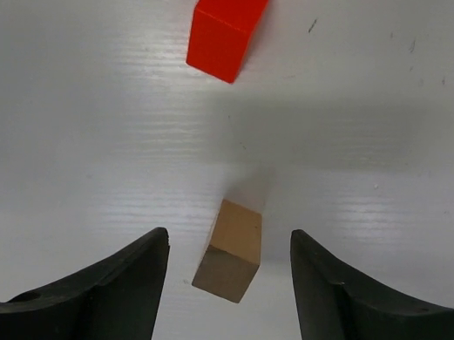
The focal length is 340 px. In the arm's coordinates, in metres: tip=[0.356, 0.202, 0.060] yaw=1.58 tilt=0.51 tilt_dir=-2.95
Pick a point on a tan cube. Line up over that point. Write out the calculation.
Tan cube: at (230, 262)
Going straight down, the gripper lands at: (230, 229)
Error right in the picture ≈ 0.002 m
Error up in the picture ≈ -0.010 m
Picture right, in the arm's axes = (cos(yaw), sin(yaw)) = (cos(1.58), sin(1.58)) = (-0.009, 1.000)
Picture up, in the arm's axes = (-sin(yaw), cos(yaw)) = (-1.000, -0.009)
Move = error right · picture right + error up · picture up = 0.002 · (-0.009, 1.000) + (-0.010) · (-1.000, -0.009) = (0.010, 0.002) m
New position = tip + move = (0.356, 0.202) + (0.010, 0.002) = (0.366, 0.204) m
Distance to move = √(0.010² + 0.002²) = 0.010 m
Lined up before moving (within 0.02 m)? 0.010 < 0.02, so yes
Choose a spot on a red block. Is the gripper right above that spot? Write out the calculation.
Red block: at (228, 11)
Going straight down, the gripper lands at: (230, 229)
Error right in the picture ≈ -0.001 m
Error up in the picture ≈ 0.091 m
Picture right, in the arm's axes = (cos(yaw), sin(yaw)) = (cos(1.58), sin(1.58)) = (-0.009, 1.000)
Picture up, in the arm's axes = (-sin(yaw), cos(yaw)) = (-1.000, -0.009)
Move = error right · picture right + error up · picture up = -0.001 · (-0.009, 1.000) + 0.091 · (-1.000, -0.009) = (-0.091, -0.002) m
New position = tip + move = (0.356, 0.202) + (-0.091, -0.002) = (0.265, 0.200) m
Distance to move = √((-0.091)² + (-0.002)²) = 0.091 m
Lined up (within 0.02 m)? 0.091 ≥ 0.02, so no
